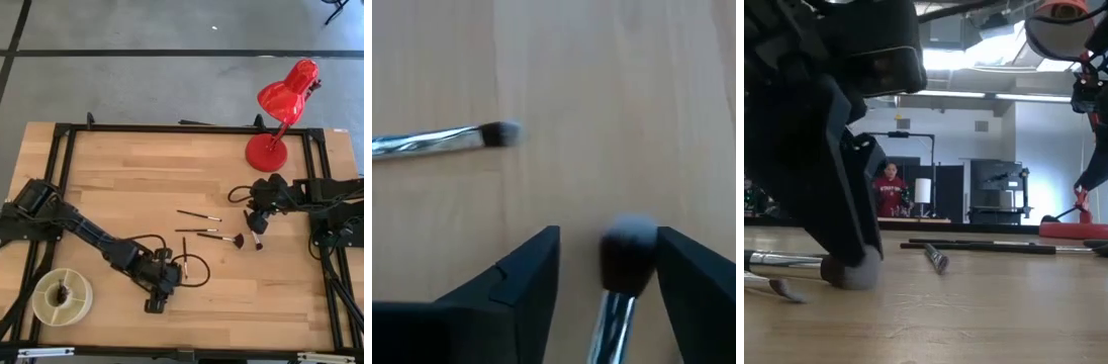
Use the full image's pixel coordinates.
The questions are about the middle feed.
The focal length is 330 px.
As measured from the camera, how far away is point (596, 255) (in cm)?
11.2

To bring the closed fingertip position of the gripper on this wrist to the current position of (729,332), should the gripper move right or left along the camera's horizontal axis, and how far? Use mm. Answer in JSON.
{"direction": "right", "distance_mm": 18}

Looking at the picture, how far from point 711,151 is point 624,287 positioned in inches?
2.58

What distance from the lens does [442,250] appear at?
0.11m

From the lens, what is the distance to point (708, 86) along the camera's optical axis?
0.13 metres

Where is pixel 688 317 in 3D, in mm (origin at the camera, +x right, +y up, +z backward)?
(33, -33, -78)

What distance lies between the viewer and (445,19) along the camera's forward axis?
12.7 centimetres

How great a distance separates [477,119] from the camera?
4.73 inches

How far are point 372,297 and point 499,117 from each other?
0.237ft

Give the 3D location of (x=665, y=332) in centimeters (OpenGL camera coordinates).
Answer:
(3.8, -5.1, -10.8)

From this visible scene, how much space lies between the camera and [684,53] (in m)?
0.14

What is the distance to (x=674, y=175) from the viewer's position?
4.86 inches

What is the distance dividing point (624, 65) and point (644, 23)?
2.2cm

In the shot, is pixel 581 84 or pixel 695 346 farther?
pixel 581 84

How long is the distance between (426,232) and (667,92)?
10.4 centimetres

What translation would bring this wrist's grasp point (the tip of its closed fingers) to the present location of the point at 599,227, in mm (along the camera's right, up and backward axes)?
(0, 4, -8)

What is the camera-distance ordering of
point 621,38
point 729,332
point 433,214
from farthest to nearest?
point 621,38
point 433,214
point 729,332

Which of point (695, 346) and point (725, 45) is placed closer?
point (695, 346)

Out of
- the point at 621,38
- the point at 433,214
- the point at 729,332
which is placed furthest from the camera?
the point at 621,38

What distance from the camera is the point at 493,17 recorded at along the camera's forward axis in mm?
129

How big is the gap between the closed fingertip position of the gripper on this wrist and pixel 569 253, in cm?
1.3

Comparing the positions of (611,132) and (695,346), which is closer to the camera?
(695,346)

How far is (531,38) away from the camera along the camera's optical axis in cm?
12.9

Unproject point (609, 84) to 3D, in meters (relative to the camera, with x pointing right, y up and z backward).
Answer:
(0.022, 0.038, -0.128)

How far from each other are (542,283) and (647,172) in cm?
6.5

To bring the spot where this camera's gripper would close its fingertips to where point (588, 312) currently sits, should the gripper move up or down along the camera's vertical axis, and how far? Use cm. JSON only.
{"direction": "down", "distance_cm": 2.3}

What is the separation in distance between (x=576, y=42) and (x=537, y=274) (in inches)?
3.77
